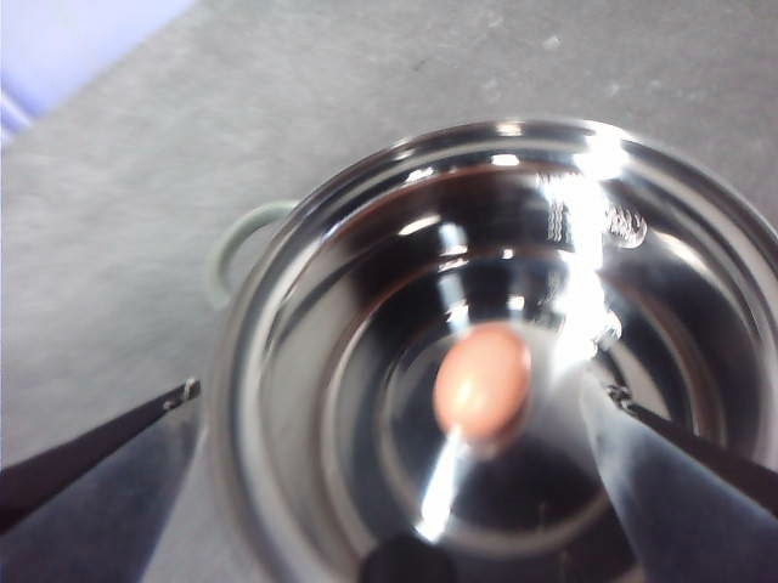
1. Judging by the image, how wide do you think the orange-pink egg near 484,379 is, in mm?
45 mm
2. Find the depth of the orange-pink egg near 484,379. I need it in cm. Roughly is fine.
26 cm
